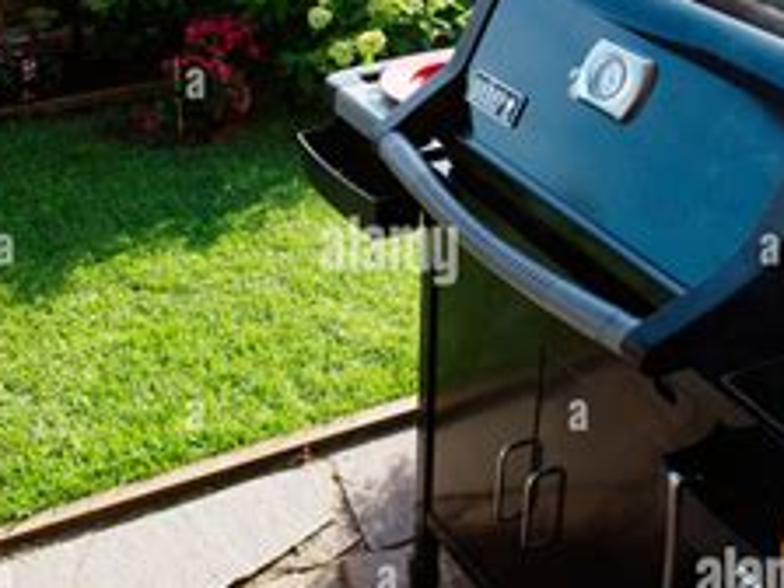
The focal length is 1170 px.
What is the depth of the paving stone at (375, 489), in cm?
345.0
